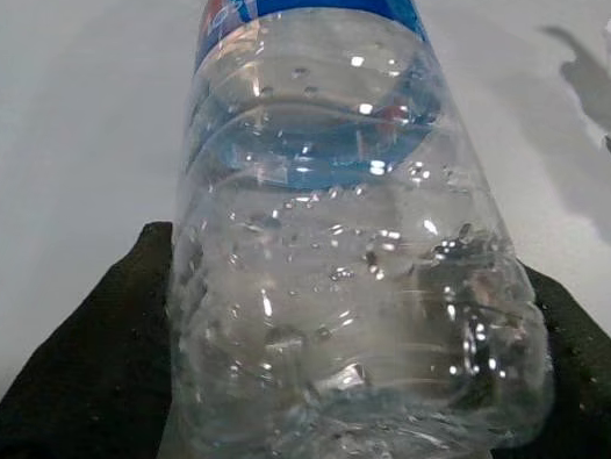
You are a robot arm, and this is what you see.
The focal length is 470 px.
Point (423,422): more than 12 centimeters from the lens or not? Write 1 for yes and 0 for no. 0
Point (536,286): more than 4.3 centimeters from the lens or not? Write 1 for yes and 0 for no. 1
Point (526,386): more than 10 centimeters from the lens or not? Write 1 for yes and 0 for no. 0
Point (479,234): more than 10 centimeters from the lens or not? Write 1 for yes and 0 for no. 0
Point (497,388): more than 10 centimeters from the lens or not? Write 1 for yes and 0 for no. 0
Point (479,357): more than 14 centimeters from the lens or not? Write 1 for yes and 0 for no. 0
